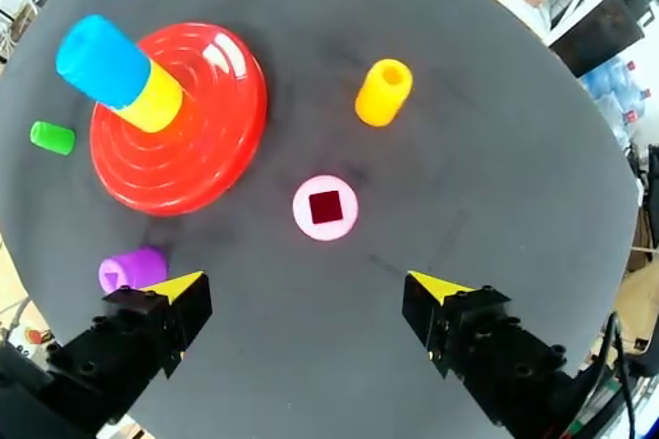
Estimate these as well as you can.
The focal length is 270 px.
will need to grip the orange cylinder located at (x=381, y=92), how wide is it Approximately 0.030 m
